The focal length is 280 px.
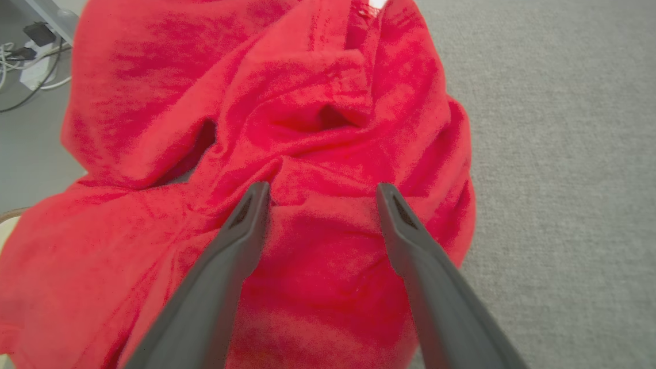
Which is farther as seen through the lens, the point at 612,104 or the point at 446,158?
the point at 612,104

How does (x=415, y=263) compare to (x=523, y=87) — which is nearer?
(x=415, y=263)

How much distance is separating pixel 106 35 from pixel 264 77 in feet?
0.252

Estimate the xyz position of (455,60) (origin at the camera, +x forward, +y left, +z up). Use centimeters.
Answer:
(18.4, -8.6, 8.4)

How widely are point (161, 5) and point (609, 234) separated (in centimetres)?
22.9

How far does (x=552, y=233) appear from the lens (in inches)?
5.00

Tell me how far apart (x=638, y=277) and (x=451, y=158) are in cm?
9.3

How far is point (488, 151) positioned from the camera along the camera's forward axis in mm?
149

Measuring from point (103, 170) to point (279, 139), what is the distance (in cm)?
9.8

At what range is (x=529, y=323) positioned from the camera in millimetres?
115

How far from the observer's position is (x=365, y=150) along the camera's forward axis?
0.127m

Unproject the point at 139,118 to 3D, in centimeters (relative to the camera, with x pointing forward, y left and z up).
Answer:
(13.6, 9.2, 3.2)

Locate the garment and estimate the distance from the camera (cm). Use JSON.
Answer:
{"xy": [287, 116], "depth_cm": 12.1}

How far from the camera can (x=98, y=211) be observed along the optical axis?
0.142 m

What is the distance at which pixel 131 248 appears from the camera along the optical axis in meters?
0.127

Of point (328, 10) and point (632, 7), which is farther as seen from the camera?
point (632, 7)

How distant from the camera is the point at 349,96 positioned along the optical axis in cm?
11.7

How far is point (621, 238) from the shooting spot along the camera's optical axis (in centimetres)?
12.1
